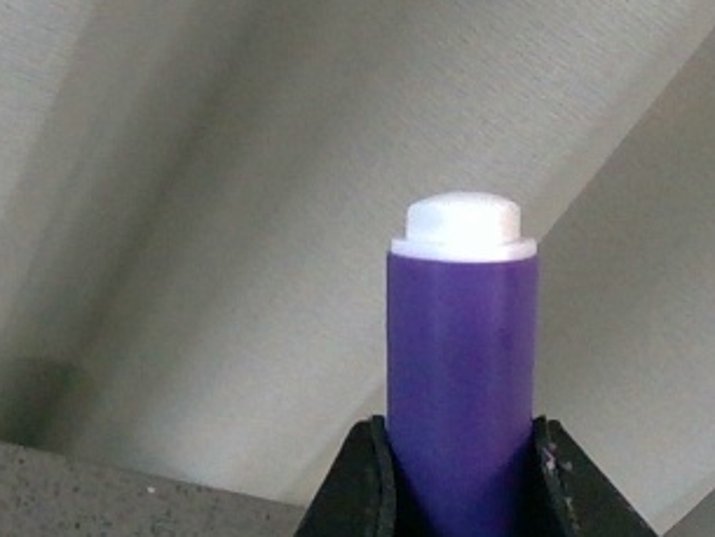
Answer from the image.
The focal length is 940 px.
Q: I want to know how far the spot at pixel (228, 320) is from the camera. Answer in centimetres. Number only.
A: 31
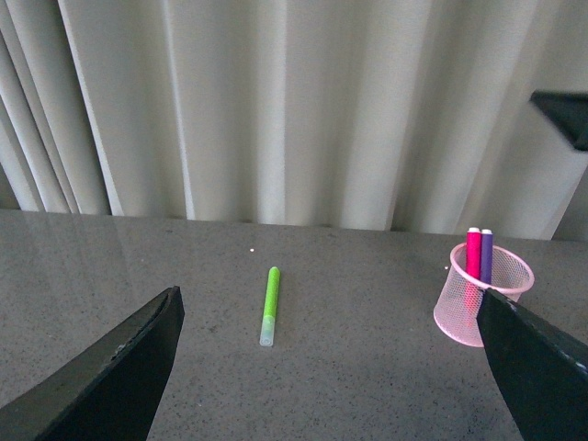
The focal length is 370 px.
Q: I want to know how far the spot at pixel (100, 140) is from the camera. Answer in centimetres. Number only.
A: 57
